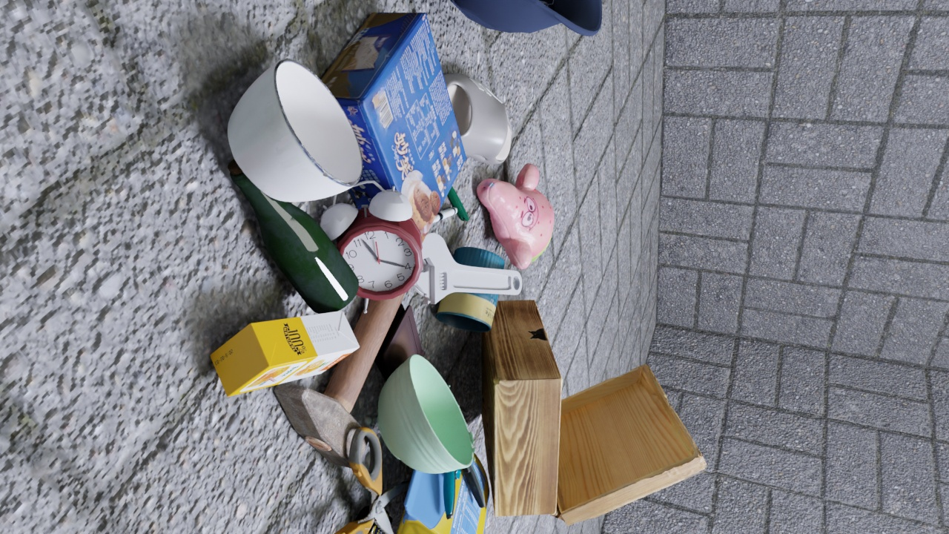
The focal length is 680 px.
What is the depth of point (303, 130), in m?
0.53
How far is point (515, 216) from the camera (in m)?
1.09
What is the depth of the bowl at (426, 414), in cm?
83.6
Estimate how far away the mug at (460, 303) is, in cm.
101.4
